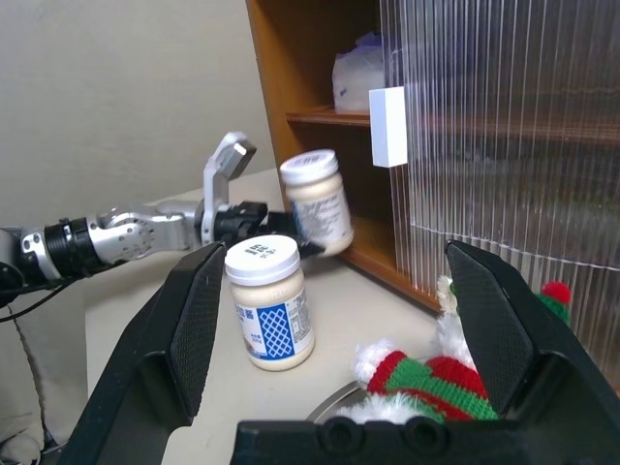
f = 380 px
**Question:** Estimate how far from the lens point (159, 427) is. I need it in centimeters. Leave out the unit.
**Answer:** 7.1

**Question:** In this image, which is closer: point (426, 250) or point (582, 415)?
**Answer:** point (582, 415)

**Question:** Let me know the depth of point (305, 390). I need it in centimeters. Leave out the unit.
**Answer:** 28.2

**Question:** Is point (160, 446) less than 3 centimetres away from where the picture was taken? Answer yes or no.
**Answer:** No

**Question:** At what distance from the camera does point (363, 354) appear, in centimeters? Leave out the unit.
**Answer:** 22.7

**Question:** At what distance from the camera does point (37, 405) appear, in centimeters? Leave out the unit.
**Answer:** 98.2

